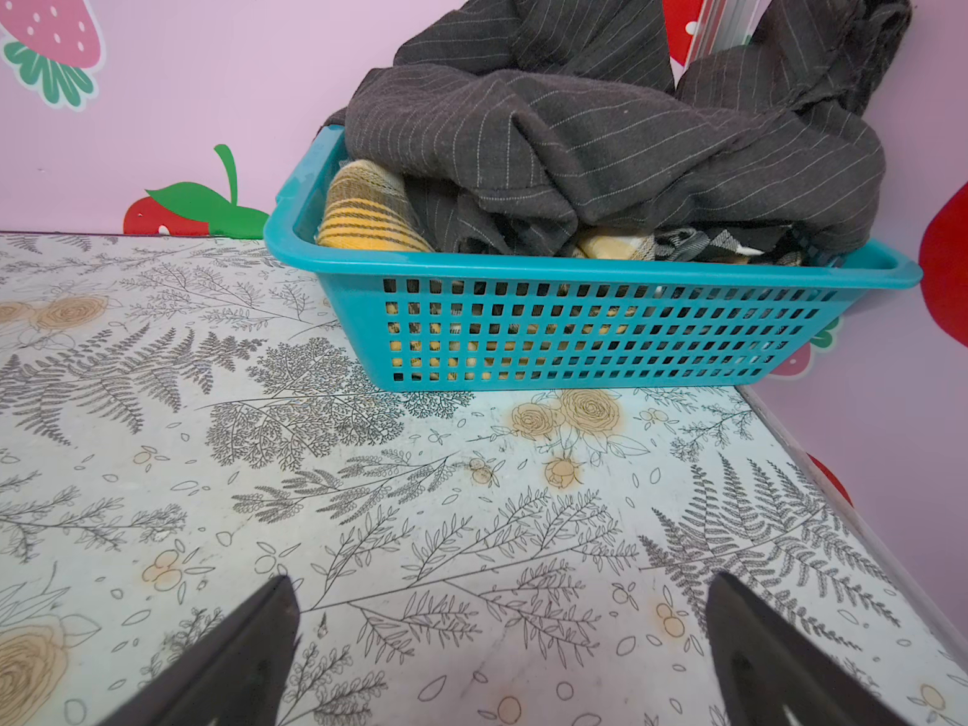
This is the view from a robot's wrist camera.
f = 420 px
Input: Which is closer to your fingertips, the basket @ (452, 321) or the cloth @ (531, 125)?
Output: basket
